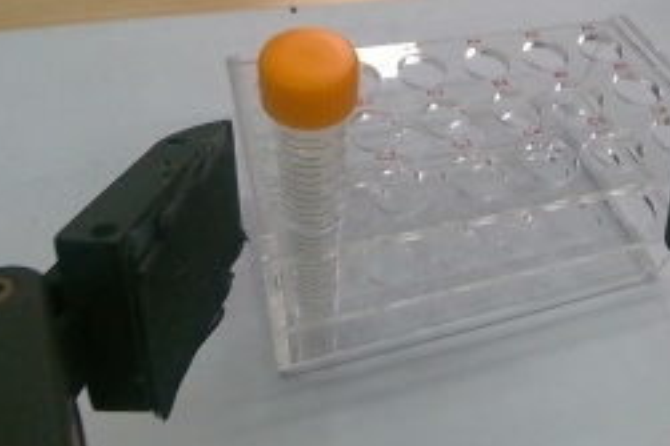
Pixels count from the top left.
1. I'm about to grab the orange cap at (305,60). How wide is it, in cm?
1.9 cm
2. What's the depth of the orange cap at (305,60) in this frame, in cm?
11.7 cm
